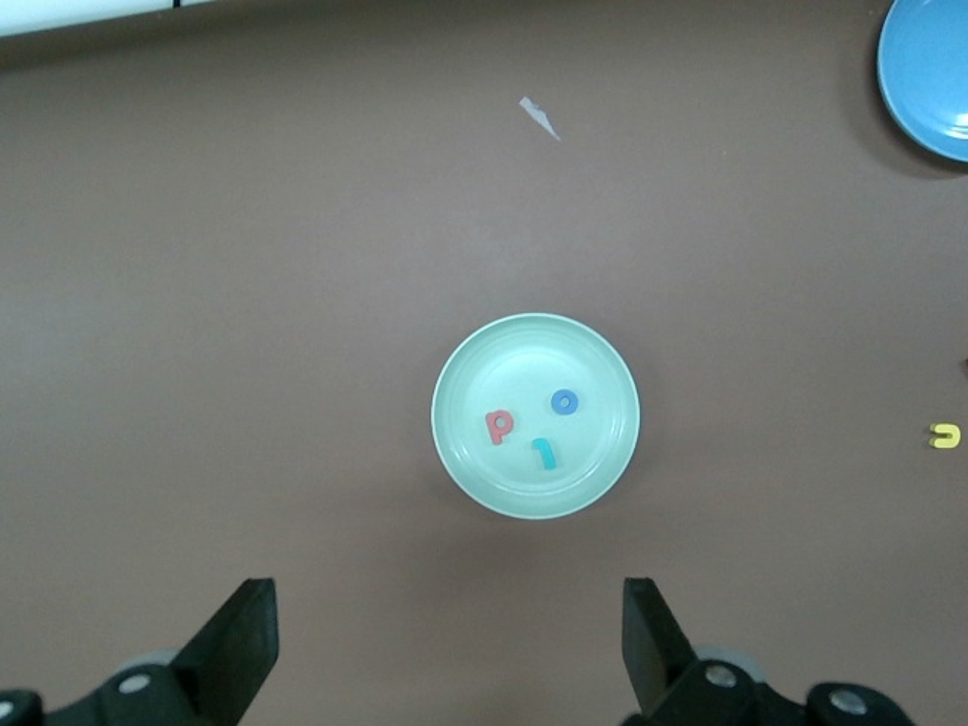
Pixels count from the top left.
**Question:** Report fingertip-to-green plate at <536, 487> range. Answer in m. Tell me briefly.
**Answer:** Around 0.417 m, I'd say.

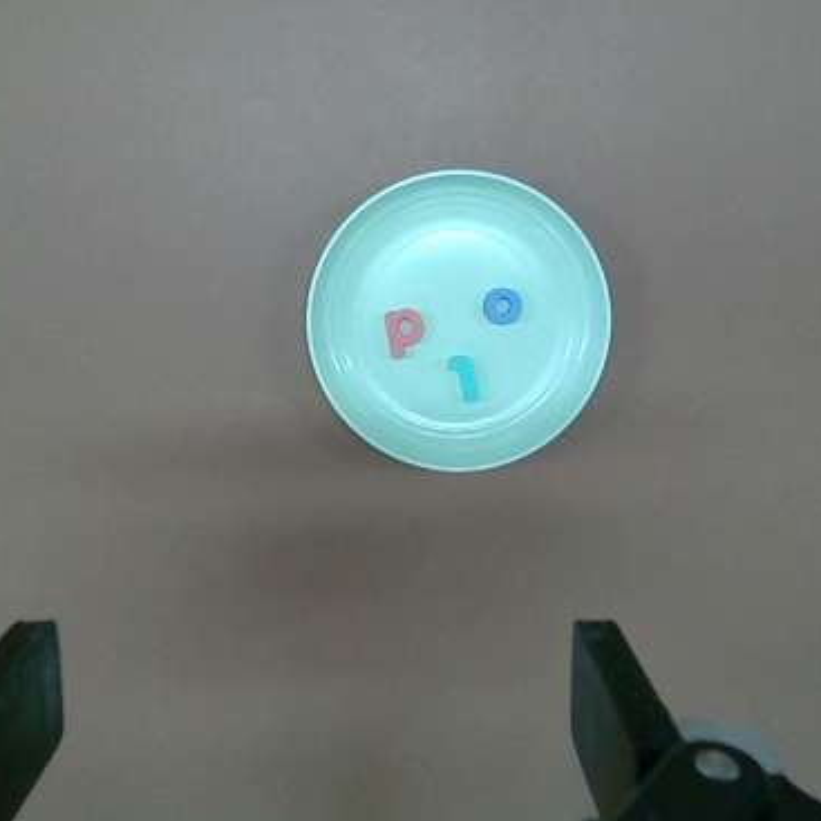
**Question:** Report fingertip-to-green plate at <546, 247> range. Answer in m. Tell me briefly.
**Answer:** Around 0.443 m, I'd say.

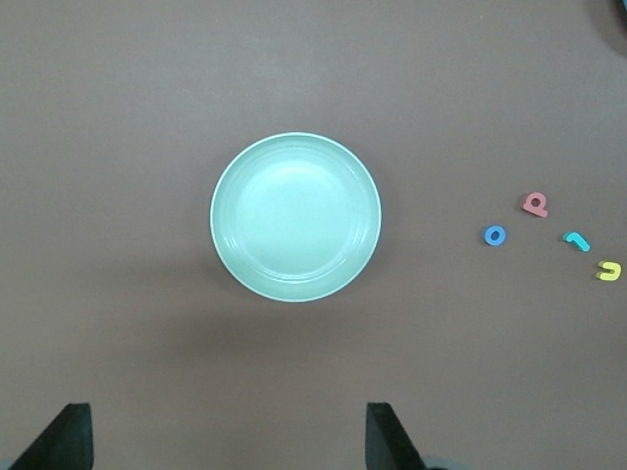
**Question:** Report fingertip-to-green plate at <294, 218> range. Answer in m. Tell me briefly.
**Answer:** Around 0.407 m, I'd say.

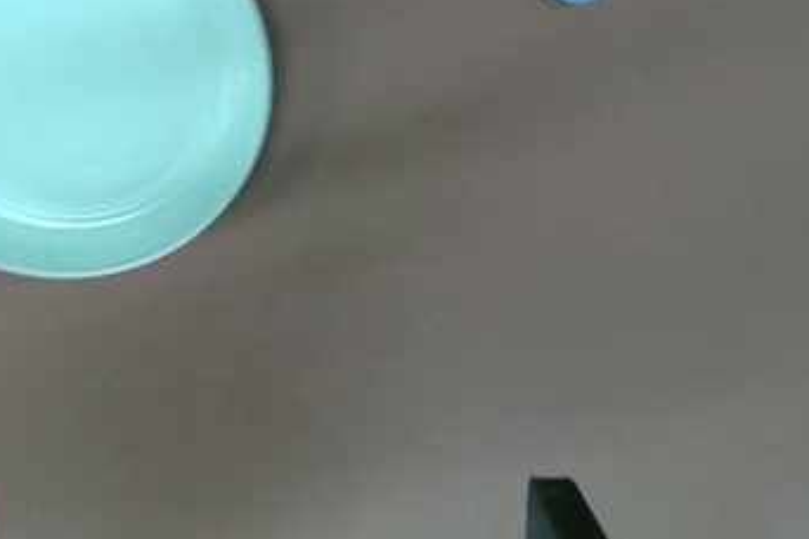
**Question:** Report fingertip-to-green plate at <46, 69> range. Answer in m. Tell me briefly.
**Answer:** Around 0.310 m, I'd say.

